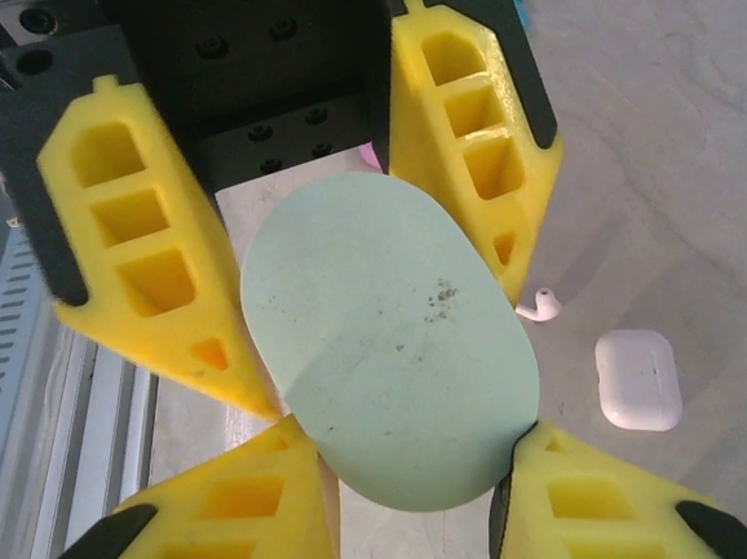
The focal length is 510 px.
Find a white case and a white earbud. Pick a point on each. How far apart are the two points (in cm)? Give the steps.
White case: pixel (637, 378), depth ≈ 29.2 cm
White earbud: pixel (539, 306), depth ≈ 32.8 cm
Offset in the image plane ≈ 6.1 cm
Depth offset = 32.8 − 29.2 = 3.6 cm
Straight-line distance = √(offset in the image plane² + depth offset²) = √(6.1² + 3.6²) = 7.1 cm
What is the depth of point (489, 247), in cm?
9.4
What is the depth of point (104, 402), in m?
0.33
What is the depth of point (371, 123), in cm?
14.4
